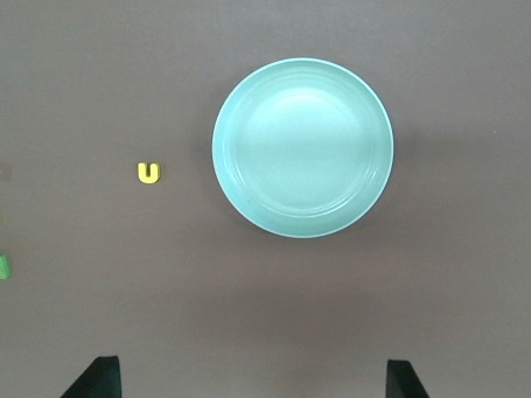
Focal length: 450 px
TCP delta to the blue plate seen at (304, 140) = Right: 3.3 centimetres / up: 9.4 centimetres / forward: 36.3 centimetres
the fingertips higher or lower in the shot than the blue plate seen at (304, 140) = Lower
